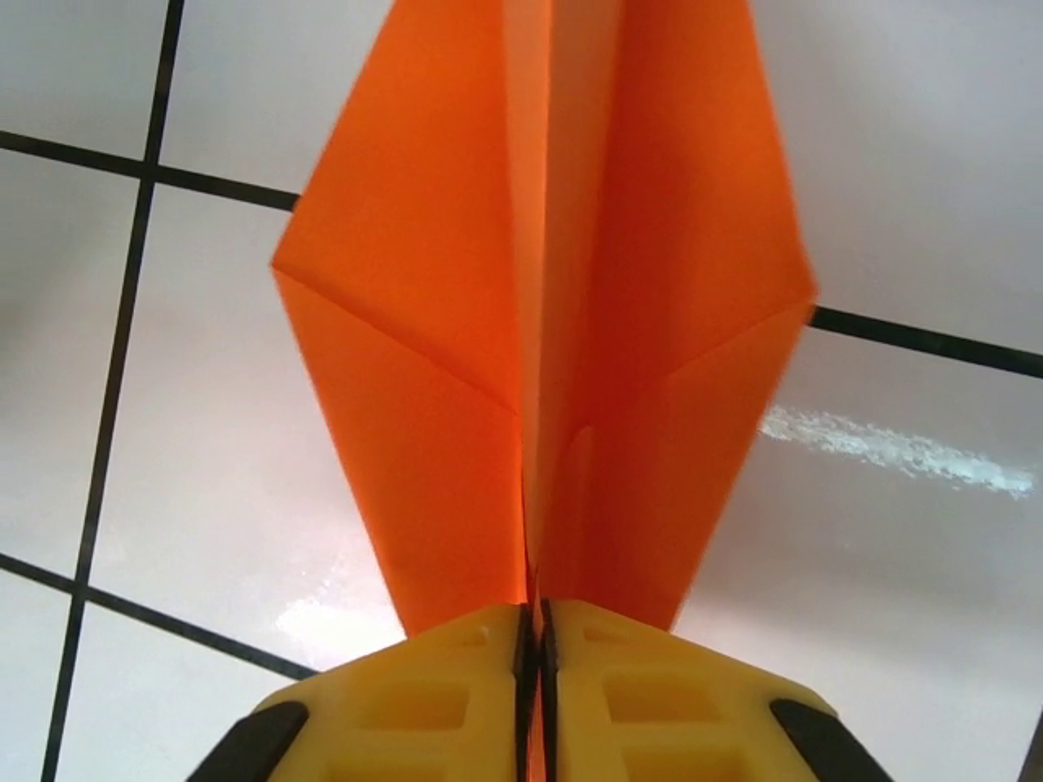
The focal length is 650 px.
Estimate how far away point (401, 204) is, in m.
0.112
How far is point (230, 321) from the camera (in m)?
0.141
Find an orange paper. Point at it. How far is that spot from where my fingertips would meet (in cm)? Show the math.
Where the fingertips would meet: pixel (535, 635), depth ≈ 9.3 cm
Orange paper: pixel (584, 367), depth ≈ 11.0 cm
Forward = object depth - fingertip depth = 11.0 - 9.3 = 1.7 cm
Right of the fingertips ≈ 0.9 cm
Down from the fingertips ≈ -4.0 cm
Total distance = sqrt(forward^2 + right^2 + down^2) = sqrt(1.7^2 + 0.9^2 + (-4.0)^2) = 4.4 cm
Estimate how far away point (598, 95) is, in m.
0.107
